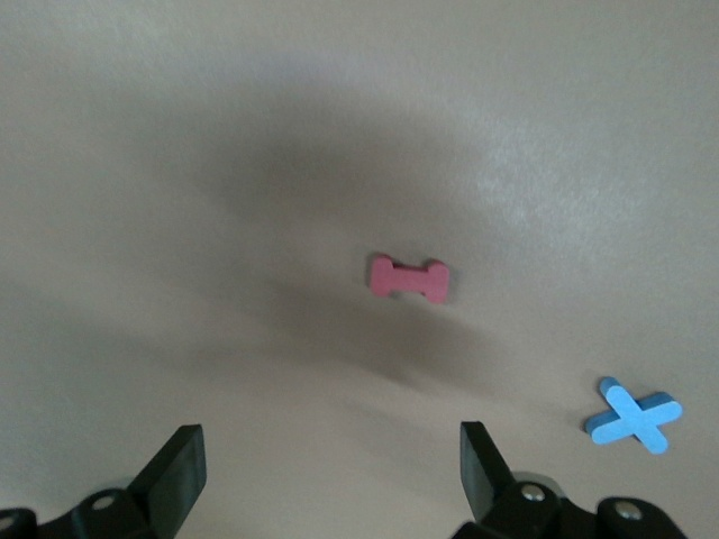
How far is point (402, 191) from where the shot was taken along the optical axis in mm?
179

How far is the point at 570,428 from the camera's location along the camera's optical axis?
0.20 m

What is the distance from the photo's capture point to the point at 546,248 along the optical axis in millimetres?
178

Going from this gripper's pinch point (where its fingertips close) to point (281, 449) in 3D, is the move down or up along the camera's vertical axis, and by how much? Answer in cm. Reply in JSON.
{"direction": "down", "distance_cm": 2.9}

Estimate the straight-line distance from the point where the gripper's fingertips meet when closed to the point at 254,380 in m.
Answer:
0.06

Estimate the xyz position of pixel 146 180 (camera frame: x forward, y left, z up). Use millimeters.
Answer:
(191, 95, 40)

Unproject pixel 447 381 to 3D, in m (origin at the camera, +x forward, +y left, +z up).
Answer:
(0.197, -0.039, -0.050)

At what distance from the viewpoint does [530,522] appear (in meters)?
0.09

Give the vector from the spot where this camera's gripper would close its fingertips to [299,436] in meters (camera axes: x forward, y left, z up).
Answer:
(0.049, 0.020, -0.021)

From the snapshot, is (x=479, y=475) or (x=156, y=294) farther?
(x=156, y=294)

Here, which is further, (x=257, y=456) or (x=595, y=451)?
(x=257, y=456)

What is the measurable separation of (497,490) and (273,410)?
127 mm

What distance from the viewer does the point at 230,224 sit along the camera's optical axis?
19.1 cm

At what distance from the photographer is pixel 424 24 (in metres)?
0.16

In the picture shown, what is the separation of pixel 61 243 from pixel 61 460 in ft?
0.40

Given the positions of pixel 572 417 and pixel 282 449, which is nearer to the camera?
pixel 572 417

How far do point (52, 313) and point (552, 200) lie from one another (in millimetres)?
238

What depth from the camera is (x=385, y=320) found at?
19.4cm

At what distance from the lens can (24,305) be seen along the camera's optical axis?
21.3 cm

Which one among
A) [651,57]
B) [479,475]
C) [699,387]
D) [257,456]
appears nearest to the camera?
[479,475]

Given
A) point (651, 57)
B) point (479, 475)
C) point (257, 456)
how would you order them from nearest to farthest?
point (479, 475) → point (651, 57) → point (257, 456)

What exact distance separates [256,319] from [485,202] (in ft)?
0.37

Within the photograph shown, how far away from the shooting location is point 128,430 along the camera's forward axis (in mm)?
224

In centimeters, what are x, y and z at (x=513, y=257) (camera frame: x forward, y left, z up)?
(18.1, -6.3, 0.6)

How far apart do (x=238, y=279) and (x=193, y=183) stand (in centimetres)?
4.6

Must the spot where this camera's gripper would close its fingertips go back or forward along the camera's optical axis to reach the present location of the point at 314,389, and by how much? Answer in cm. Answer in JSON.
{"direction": "forward", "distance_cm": 4.2}

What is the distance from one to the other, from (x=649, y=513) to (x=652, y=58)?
0.15 meters
